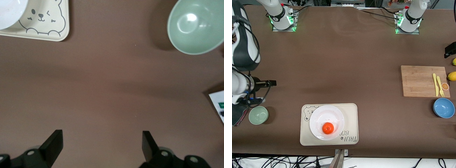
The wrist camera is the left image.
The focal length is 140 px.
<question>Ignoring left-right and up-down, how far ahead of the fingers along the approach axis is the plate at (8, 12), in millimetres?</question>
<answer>Approximately 174 mm</answer>
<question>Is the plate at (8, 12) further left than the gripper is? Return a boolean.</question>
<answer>True</answer>
